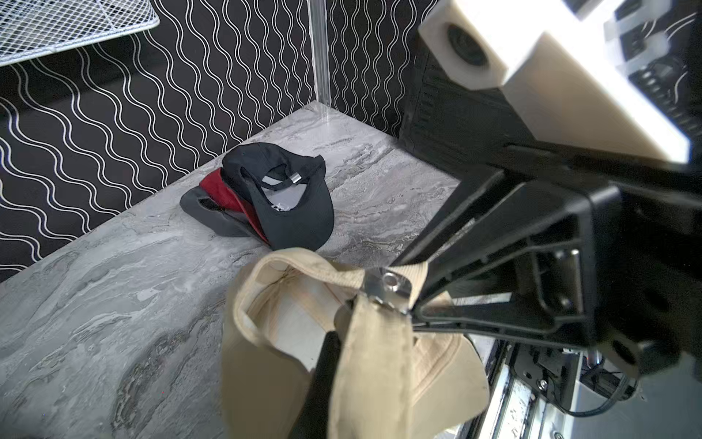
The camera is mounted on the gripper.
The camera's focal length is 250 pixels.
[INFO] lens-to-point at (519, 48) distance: 79 millimetres
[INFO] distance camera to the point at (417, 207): 536 millimetres
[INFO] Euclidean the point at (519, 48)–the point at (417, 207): 471 millimetres
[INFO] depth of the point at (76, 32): 303 millimetres
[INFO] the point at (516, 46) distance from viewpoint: 78 millimetres
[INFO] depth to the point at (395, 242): 483 millimetres
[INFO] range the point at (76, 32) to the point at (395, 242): 538 millimetres
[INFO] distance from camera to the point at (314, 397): 64 millimetres
